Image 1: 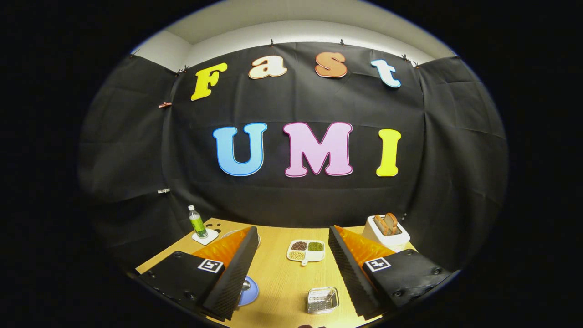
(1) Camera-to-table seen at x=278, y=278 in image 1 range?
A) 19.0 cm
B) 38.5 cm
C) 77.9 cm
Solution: B)
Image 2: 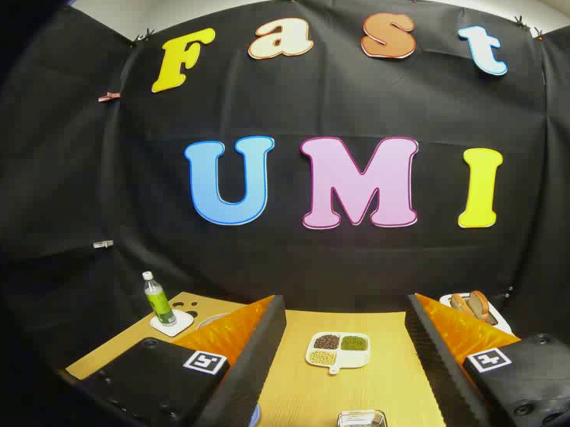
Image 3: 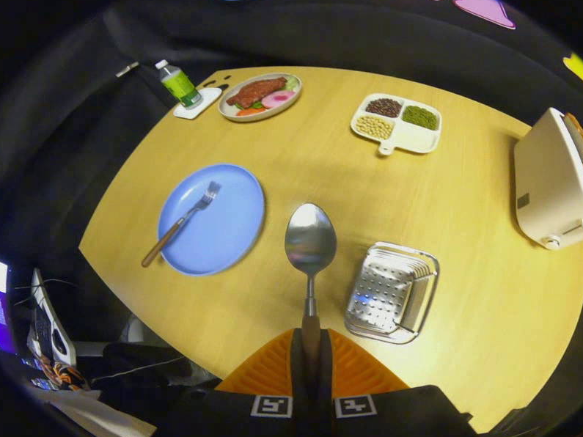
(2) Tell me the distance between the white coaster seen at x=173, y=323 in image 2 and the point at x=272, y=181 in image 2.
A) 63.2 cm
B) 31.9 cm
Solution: A)
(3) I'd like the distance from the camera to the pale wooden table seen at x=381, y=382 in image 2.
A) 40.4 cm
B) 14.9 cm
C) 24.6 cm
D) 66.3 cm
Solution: A)
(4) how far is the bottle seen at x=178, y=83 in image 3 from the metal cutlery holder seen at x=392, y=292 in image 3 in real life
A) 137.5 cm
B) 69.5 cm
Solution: B)
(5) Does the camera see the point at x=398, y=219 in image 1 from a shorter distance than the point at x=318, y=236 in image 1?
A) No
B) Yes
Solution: A)
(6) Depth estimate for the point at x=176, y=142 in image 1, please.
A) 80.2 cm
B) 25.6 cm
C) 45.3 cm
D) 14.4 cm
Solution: A)
